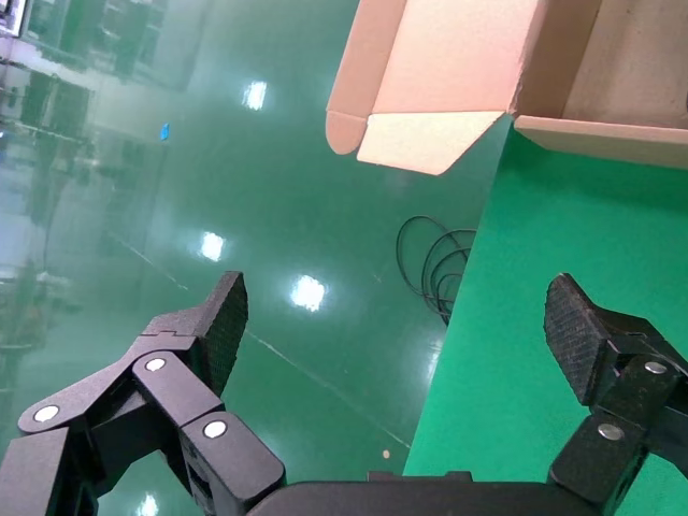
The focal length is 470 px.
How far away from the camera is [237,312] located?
0.150 metres

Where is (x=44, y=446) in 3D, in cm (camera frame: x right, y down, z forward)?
(-5.4, 3.4, 8.6)

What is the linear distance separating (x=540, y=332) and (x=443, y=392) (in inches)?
3.19

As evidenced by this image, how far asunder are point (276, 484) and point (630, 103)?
28.3 cm

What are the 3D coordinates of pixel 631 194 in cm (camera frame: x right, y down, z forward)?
(16.0, -3.6, 25.2)

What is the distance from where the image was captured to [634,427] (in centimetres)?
8.2

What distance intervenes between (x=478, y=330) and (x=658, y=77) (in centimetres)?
18.1

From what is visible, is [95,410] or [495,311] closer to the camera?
[95,410]

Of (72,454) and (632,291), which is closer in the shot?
(72,454)

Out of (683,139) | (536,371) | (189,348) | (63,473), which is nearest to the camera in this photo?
(63,473)

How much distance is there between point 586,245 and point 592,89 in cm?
9.5

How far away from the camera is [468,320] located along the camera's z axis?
31.4 centimetres

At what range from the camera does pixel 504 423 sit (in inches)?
11.33

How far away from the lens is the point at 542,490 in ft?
0.228

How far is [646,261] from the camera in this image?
0.243m

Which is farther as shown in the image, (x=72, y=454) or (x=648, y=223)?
(x=648, y=223)

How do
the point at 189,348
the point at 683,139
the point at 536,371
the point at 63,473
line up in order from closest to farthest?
the point at 63,473, the point at 189,348, the point at 683,139, the point at 536,371

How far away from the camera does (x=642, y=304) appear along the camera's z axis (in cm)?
24.2

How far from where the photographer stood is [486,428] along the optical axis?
296mm

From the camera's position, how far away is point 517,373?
0.286 m

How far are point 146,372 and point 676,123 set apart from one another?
28.0 centimetres

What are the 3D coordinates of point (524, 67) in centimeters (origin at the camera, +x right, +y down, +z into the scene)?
(10.5, -11.1, 26.7)

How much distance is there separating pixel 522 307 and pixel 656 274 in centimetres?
7.6
